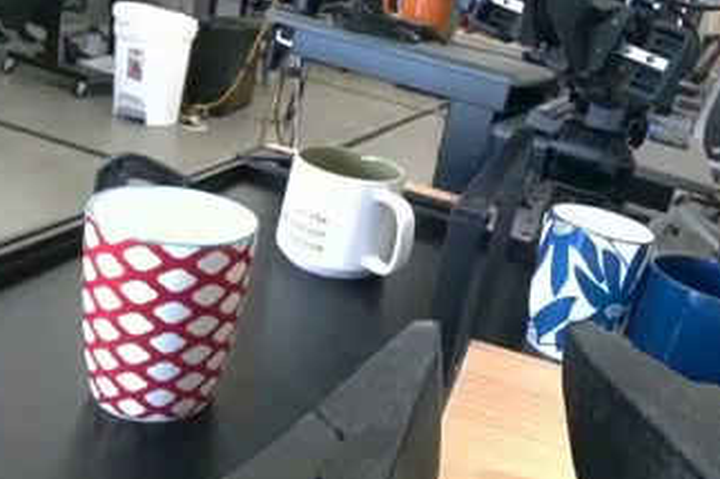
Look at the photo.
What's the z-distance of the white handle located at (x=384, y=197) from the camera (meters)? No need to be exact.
0.61 meters or so.
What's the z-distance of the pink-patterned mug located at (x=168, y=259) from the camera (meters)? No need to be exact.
0.34 meters or so.
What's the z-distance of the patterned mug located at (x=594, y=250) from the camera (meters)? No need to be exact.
0.53 meters or so.
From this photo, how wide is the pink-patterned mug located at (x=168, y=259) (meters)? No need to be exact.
0.08 meters wide.
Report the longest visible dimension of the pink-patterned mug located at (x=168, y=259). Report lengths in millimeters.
Looks like 127 millimeters.
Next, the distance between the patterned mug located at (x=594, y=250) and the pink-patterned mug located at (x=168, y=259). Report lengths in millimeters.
That's roughly 305 millimeters.
